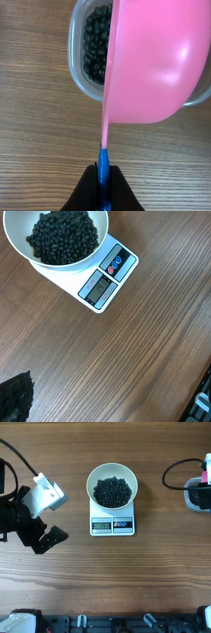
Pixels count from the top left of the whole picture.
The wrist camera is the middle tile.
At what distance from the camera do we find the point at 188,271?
1.404 feet

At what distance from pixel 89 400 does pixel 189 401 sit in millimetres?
211

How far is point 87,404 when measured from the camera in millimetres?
381

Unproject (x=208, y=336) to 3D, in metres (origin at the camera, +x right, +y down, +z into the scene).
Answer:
(0.234, 0.046, 0.410)

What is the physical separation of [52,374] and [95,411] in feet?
0.370

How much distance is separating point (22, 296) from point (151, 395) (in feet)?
1.095

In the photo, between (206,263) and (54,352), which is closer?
(54,352)

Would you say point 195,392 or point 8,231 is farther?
point 195,392

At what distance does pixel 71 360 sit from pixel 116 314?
0.427 ft

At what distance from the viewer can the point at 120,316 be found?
1.336 feet

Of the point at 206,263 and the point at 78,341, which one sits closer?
the point at 78,341

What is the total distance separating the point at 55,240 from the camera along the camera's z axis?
0.357 meters

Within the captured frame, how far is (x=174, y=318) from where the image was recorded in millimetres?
412

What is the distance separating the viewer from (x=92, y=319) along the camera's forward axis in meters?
0.404

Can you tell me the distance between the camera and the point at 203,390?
0.375m

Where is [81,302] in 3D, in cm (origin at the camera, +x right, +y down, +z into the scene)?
(-4.6, -2.9, 38.9)

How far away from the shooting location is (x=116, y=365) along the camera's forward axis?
393mm
